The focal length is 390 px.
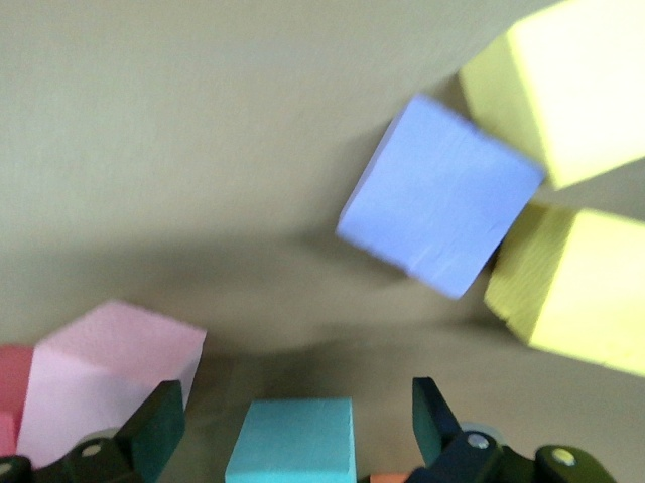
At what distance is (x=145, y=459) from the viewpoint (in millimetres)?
117

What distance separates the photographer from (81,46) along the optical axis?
205mm

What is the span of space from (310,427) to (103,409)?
10.0 centimetres

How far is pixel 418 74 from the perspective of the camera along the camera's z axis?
196 mm

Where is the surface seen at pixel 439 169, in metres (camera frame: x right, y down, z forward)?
(0.044, -0.028, 0.148)

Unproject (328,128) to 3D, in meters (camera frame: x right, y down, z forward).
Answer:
(0.002, -0.060, 0.204)

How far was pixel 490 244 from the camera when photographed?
151 millimetres

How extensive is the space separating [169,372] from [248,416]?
5.4 centimetres

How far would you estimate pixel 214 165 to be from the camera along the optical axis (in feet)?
0.695

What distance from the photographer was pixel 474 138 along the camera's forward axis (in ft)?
0.475

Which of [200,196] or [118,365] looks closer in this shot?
[118,365]

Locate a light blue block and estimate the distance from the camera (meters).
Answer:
[293,441], 0.191 meters

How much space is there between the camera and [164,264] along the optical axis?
225 mm

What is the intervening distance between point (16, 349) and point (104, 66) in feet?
0.583

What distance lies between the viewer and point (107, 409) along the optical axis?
0.177 m

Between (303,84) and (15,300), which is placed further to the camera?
(15,300)

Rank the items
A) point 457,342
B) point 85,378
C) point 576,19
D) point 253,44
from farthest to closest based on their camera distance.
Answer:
1. point 457,342
2. point 253,44
3. point 85,378
4. point 576,19

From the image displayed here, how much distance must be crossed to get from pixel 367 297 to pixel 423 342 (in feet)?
0.138
